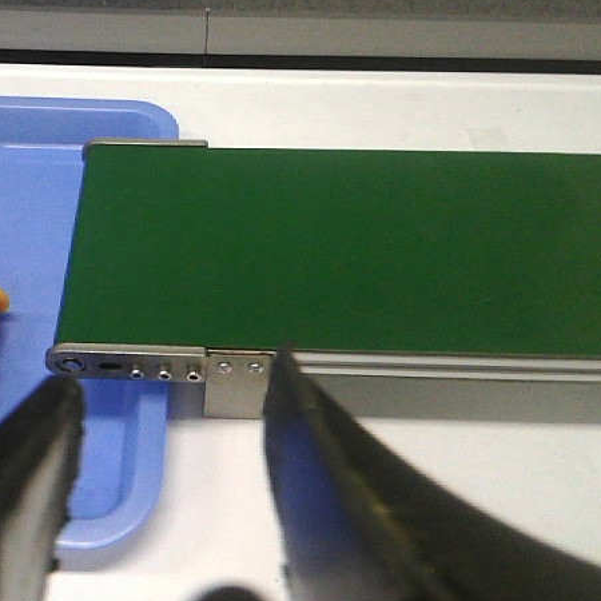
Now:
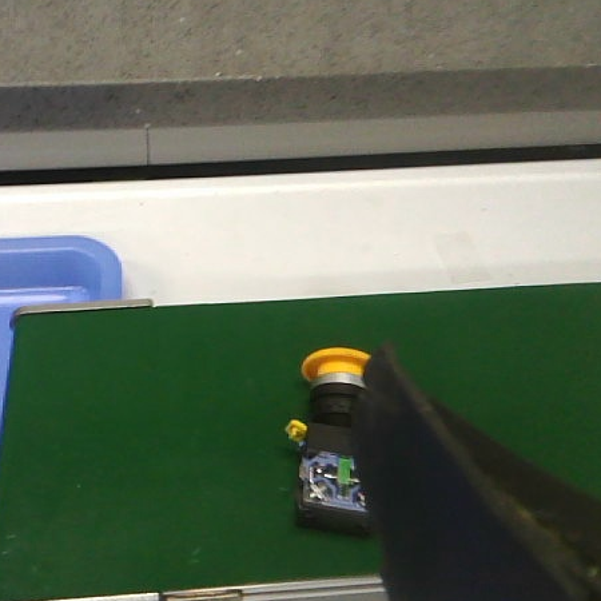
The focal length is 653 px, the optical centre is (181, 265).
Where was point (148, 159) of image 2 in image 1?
[206, 47]
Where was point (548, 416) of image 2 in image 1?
[551, 248]
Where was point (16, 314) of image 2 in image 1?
[89, 144]
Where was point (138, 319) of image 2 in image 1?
[194, 155]
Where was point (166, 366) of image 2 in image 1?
[217, 191]
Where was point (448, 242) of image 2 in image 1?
[480, 135]
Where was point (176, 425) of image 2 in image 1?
[224, 233]
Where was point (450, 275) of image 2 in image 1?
hidden
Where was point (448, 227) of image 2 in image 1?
[481, 123]
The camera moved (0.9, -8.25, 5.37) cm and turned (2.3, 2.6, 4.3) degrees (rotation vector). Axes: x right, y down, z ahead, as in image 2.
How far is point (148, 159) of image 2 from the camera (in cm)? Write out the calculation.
Match in image 1: (206, 47)
Lens distortion: small
With the camera's turn undone = (206, 47) rotated by (-2.3, -2.6, -4.3) degrees = (161, 76)
Shift in y = 76 - 159 = -83 px
Pixels from centre = 76 - 265 = -189 px
Depth = (focal length * move down - pixels from centre * move ahead) / shift = (653 * (-8.25) - (-189) * 5.37) / (-83) = (-5387.25 - (-1014.93)) / (-83) = -4372.32 / (-83) = 52.7 cm
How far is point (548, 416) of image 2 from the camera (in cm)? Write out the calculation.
Match in image 1: (551, 248)
Lens distortion: small
With the camera's turn undone = (551, 248) rotated by (-2.3, -2.6, -4.3) degrees = (511, 248)
Shift in y = 248 - 416 = -168 px
Pixels from centre = 248 - 265 = -17 px
Depth = (focal length * move down - pixels from centre * move ahead) / shift = (653 * (-8.25) - (-17) * 5.37) / (-168) = (-5387.25 - (-91.29)) / (-168) = -5295.96 / (-168) = 31.5 cm
